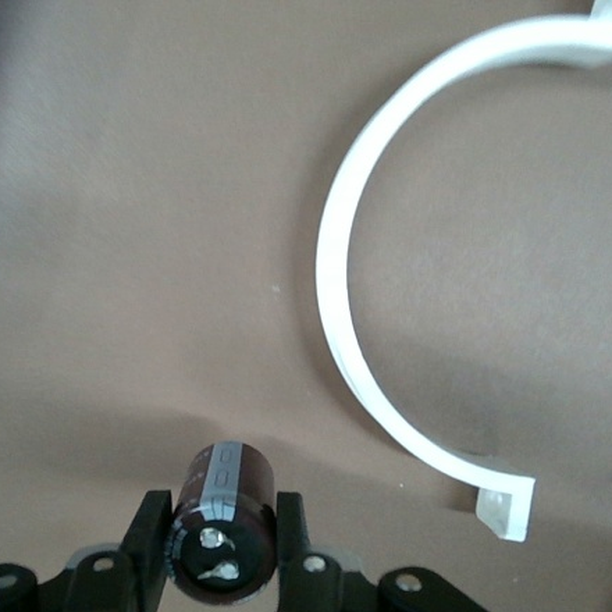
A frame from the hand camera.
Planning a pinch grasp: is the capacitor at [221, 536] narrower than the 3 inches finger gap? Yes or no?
Yes.
